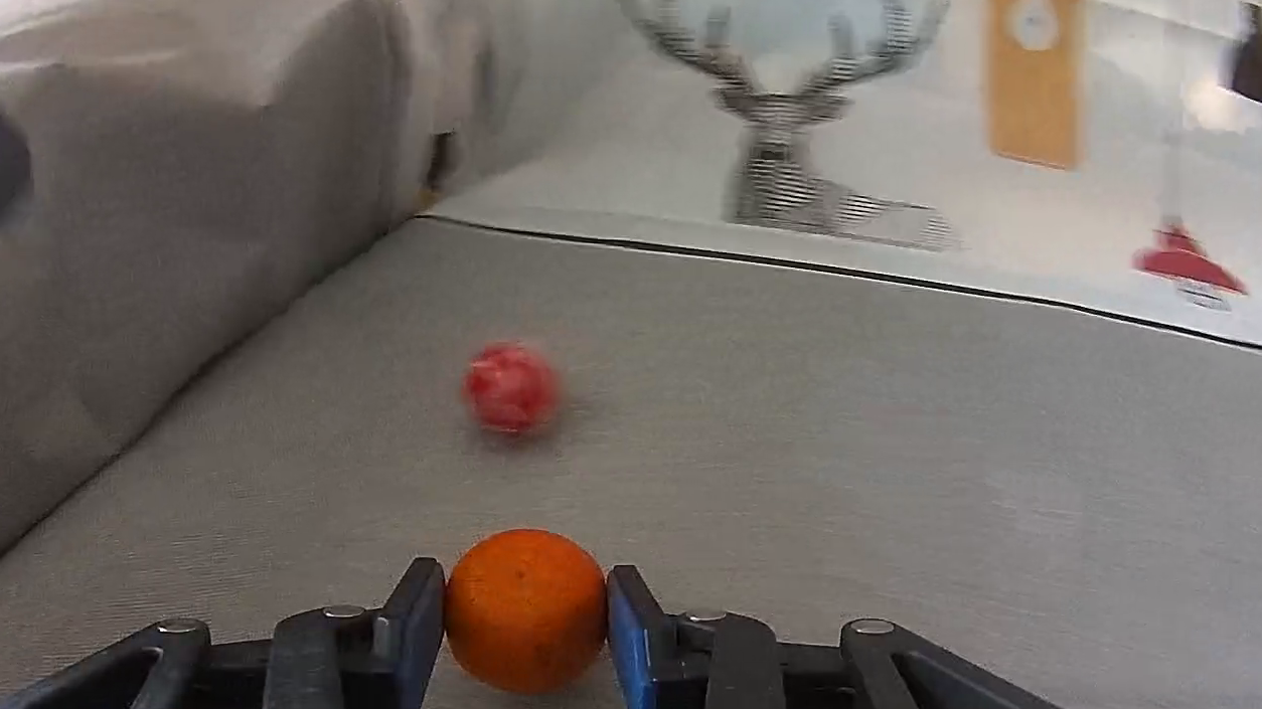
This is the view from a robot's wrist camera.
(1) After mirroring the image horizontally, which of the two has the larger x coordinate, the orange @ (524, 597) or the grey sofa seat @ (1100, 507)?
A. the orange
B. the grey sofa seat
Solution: A
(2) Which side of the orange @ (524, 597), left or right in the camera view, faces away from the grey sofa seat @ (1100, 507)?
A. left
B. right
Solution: A
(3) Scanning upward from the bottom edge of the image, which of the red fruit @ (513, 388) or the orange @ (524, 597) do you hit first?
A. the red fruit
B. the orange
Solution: B
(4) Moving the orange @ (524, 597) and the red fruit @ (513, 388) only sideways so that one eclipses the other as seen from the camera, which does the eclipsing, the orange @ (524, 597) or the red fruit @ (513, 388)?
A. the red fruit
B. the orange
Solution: B
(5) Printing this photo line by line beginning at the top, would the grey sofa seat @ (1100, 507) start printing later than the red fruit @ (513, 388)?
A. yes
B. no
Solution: A
